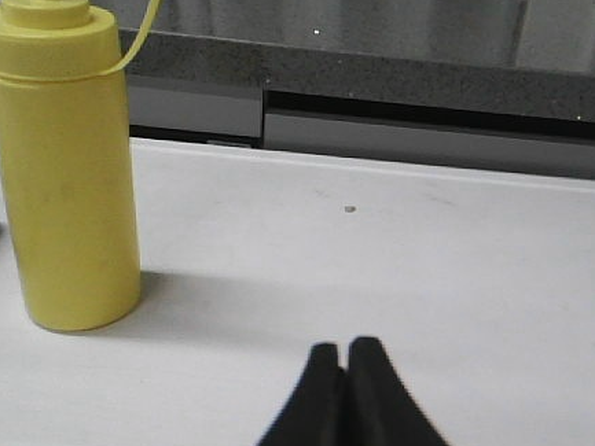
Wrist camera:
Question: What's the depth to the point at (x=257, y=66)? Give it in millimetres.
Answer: Roughly 551 millimetres from the viewpoint.

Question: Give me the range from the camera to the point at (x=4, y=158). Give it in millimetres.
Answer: 329 millimetres, roughly.

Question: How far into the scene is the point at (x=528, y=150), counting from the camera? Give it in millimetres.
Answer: The point at (x=528, y=150) sits about 574 millimetres away.

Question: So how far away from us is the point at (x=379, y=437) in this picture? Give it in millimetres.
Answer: Somewhere near 83 millimetres.

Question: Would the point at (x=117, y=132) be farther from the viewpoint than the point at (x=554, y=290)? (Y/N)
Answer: N

